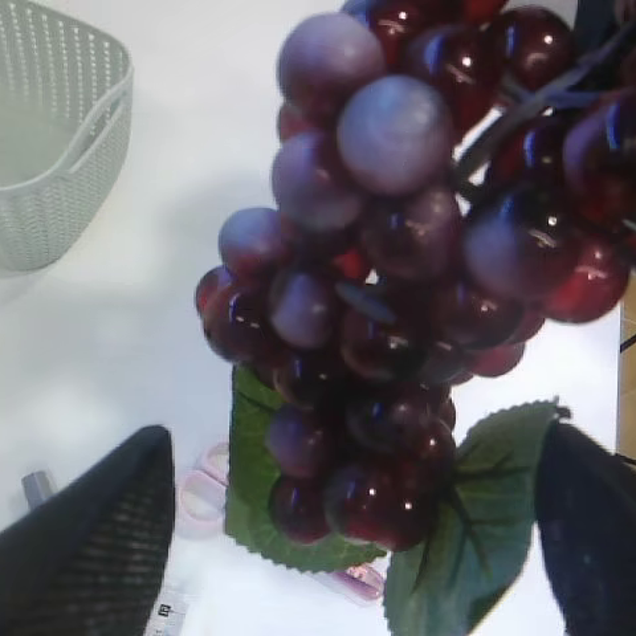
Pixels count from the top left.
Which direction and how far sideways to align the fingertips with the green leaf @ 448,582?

Right 0.02m

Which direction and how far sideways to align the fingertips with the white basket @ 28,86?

Left 0.23m

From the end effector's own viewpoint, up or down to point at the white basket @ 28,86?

Up

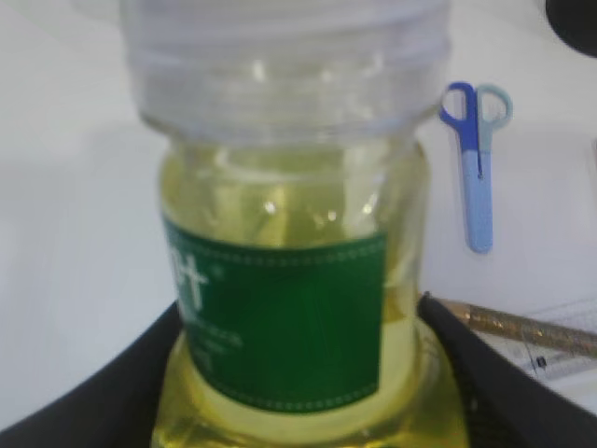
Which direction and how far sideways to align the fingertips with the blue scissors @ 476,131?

Right 0.12m

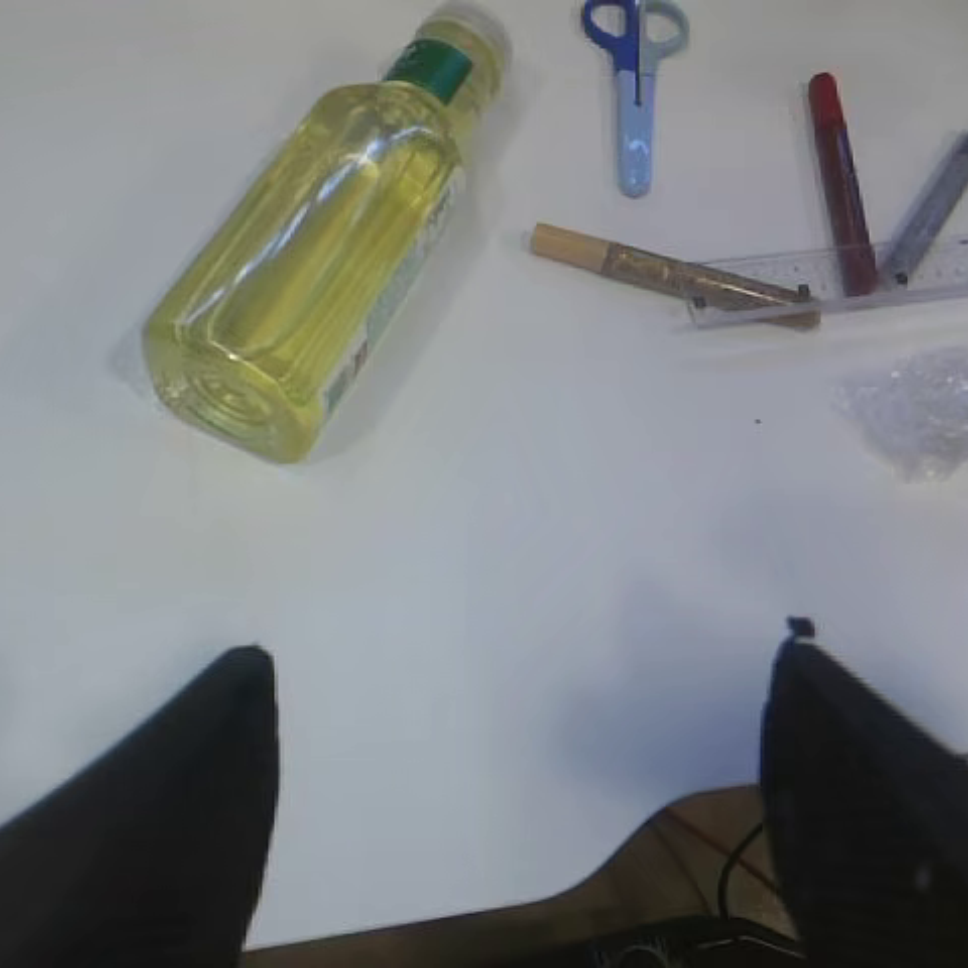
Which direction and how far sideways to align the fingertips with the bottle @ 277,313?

Left 0.08m

